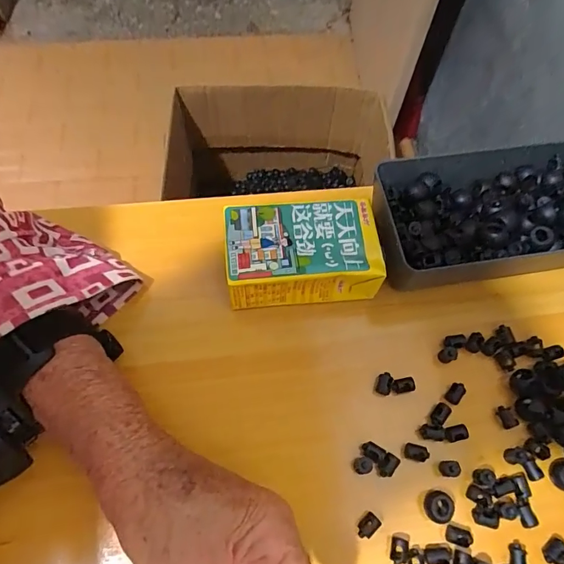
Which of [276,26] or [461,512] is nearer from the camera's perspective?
[461,512]

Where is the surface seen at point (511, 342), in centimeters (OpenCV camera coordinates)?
(16.4, 4.4, 29.4)

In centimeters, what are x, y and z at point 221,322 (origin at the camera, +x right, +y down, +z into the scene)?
(-4.3, 2.9, 29.7)

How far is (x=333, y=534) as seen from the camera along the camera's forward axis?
0.246 m

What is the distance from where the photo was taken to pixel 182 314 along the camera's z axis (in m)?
0.300

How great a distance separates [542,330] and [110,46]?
122.5cm

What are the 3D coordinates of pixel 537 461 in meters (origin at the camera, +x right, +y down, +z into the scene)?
(0.167, 0.118, 0.265)

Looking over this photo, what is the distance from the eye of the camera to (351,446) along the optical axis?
0.270 meters

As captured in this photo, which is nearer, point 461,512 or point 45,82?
point 461,512

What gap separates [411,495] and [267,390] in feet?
0.369

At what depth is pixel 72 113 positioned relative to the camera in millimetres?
1069

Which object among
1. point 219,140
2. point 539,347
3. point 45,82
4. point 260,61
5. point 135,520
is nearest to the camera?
point 135,520

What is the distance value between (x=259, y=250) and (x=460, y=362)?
0.165m

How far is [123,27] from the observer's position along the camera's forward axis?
115.8cm

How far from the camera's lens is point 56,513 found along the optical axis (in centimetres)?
25.3

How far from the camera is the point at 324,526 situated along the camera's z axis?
0.248m

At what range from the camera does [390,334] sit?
0.303m

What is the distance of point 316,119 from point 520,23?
1.151 feet

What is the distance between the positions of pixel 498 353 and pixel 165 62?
121.5 centimetres

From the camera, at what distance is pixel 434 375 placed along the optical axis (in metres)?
0.292

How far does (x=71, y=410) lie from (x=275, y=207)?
175 millimetres

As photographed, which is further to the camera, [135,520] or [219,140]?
[219,140]

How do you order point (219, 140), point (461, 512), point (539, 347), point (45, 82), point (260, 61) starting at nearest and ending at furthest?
point (461, 512), point (539, 347), point (219, 140), point (45, 82), point (260, 61)
